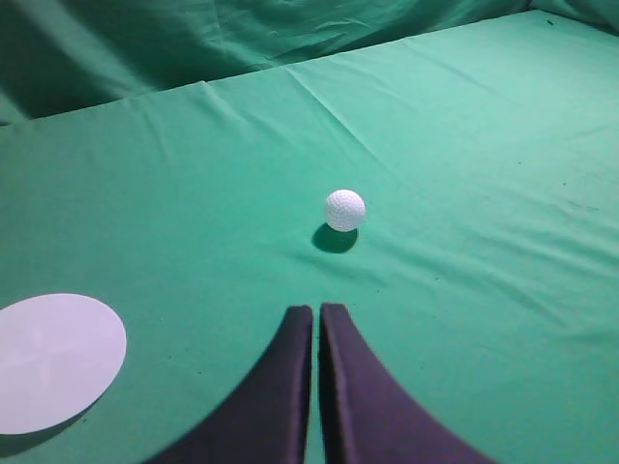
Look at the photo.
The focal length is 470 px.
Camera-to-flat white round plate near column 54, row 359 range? 0.358 meters
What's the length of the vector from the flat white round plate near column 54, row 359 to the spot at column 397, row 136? 0.435 meters
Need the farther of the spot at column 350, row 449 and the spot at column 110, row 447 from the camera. the spot at column 110, row 447
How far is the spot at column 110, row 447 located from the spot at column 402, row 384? 0.201 meters
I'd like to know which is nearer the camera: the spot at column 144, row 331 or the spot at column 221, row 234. the spot at column 144, row 331
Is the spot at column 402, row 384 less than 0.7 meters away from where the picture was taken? yes
